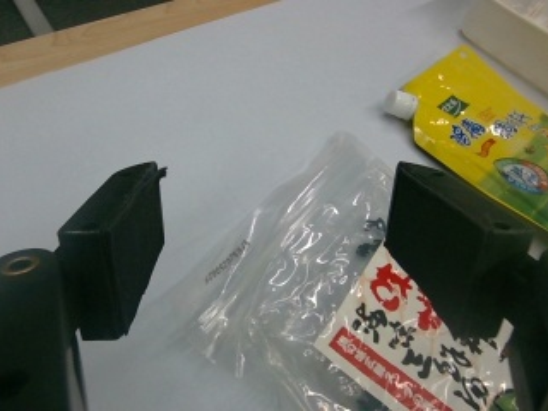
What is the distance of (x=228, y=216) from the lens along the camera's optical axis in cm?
24.8

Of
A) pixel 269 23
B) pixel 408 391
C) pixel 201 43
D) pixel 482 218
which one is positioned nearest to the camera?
pixel 482 218

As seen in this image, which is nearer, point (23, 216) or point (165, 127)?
point (23, 216)

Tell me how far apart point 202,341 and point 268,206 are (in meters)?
0.100

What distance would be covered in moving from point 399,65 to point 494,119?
102 mm

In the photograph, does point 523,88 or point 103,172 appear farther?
point 523,88

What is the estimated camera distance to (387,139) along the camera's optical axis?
1.049 ft

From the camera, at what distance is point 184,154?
0.878 ft

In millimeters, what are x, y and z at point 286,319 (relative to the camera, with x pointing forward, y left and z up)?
(218, -7, -67)

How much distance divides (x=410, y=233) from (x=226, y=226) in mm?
160

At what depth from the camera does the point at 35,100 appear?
26.8 centimetres

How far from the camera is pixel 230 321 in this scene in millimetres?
210

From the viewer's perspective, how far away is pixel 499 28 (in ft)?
1.296

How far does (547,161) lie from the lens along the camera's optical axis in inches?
12.24

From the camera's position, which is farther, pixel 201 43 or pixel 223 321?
pixel 201 43

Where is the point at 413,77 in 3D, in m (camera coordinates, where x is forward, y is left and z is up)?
(0.376, -0.138, 0.127)

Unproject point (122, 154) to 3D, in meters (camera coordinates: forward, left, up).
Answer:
(0.257, 0.108, 0.036)

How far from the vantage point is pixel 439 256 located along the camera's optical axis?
0.291ft

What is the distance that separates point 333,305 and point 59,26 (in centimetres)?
159.8

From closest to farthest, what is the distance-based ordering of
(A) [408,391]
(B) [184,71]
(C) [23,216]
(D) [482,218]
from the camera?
(D) [482,218], (A) [408,391], (C) [23,216], (B) [184,71]

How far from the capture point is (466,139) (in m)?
0.324

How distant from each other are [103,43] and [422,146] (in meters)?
0.298

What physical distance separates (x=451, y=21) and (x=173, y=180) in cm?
39.6
